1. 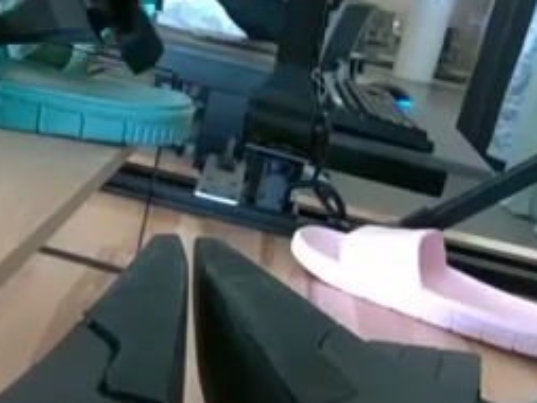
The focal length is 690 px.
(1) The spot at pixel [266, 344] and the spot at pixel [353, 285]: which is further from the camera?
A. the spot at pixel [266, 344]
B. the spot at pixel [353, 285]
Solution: B. the spot at pixel [353, 285]
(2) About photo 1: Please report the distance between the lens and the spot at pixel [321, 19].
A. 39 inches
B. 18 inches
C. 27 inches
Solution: C. 27 inches
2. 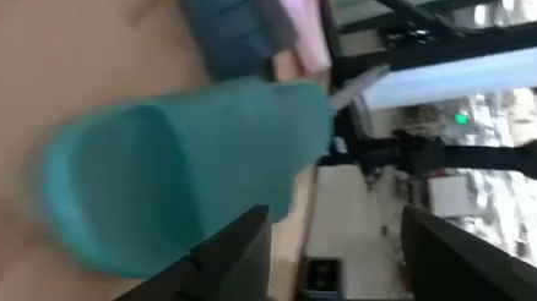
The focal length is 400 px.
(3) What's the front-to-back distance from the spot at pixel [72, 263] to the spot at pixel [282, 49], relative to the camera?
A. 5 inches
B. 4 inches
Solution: A. 5 inches
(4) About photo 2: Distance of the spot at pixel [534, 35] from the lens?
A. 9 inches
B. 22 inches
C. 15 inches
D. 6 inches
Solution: B. 22 inches
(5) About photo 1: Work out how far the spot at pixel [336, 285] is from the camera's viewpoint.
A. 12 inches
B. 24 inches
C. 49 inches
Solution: B. 24 inches
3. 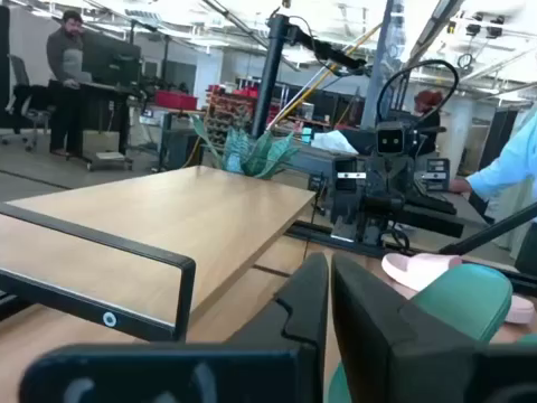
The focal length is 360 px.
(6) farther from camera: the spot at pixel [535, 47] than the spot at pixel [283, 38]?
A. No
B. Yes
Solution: B. Yes
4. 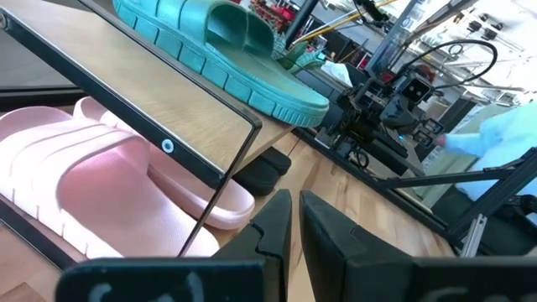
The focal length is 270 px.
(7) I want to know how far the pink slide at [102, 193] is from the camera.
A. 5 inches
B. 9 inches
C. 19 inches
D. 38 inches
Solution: B. 9 inches
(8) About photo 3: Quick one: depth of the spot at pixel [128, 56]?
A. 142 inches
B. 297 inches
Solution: A. 142 inches
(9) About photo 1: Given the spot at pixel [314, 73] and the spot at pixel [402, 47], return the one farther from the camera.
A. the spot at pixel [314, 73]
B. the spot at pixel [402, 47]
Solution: B. the spot at pixel [402, 47]
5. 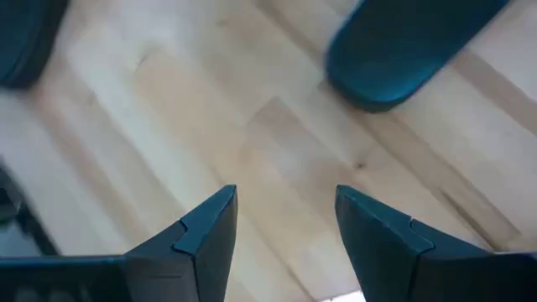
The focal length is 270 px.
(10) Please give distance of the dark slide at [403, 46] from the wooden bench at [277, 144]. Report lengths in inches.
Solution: 5 inches.
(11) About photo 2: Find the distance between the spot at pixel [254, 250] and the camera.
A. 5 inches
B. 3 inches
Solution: B. 3 inches
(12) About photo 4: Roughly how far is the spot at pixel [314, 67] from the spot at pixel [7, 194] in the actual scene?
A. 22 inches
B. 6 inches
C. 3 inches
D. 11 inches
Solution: A. 22 inches
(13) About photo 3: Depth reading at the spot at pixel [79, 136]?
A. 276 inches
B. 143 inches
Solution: B. 143 inches
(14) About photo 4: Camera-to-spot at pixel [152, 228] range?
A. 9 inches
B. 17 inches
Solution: A. 9 inches
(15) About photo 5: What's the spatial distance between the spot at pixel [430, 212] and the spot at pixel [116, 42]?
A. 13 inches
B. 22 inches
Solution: A. 13 inches
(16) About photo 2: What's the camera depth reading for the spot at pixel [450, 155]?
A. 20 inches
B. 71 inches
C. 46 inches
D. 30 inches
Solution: D. 30 inches
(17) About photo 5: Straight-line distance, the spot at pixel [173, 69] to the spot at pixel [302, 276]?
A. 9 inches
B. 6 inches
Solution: A. 9 inches
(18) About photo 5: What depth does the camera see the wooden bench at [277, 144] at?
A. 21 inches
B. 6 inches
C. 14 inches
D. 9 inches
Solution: D. 9 inches
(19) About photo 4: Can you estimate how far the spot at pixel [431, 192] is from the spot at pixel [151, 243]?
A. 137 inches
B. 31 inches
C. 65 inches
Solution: B. 31 inches
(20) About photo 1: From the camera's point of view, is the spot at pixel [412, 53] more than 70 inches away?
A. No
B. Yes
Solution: B. Yes
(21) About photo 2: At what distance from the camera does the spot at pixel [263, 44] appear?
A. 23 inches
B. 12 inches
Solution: B. 12 inches
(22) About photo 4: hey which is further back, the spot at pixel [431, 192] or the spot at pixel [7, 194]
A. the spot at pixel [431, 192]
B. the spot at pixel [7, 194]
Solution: A. the spot at pixel [431, 192]
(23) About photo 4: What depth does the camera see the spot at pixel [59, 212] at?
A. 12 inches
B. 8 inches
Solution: B. 8 inches
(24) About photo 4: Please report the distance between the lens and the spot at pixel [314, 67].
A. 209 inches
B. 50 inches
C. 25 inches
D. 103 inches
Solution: C. 25 inches
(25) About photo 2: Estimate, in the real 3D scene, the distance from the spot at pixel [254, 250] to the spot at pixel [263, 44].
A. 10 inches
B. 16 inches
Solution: A. 10 inches
